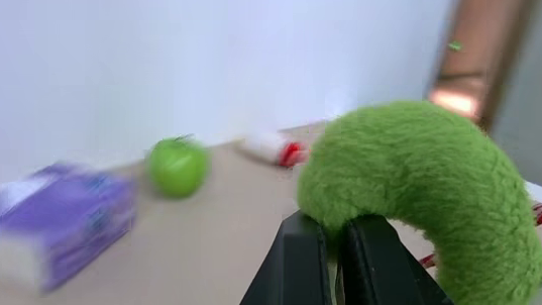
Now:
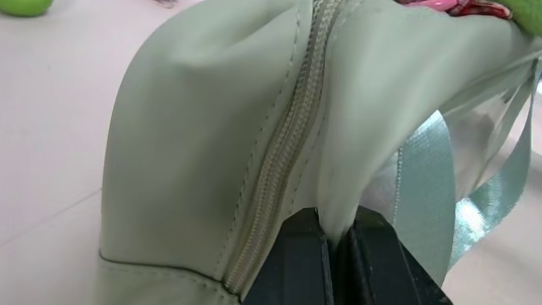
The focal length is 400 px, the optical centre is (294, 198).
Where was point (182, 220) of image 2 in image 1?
out of view
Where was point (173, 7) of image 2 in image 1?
[290, 177]
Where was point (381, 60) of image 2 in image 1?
out of view
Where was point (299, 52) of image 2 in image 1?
out of view
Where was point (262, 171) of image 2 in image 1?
out of view
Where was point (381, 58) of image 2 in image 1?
out of view
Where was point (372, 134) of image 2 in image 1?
out of view
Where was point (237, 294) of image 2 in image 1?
out of view
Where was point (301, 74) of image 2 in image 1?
out of view
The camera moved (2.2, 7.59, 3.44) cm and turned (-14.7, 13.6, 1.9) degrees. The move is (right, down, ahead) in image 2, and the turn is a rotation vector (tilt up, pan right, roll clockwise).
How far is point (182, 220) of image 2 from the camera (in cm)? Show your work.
Match in image 1: out of view, so can't triangulate
Depth ≈ 11.7 cm
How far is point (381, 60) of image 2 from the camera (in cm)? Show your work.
Match in image 1: out of view, so can't triangulate
Depth ≈ 9.1 cm
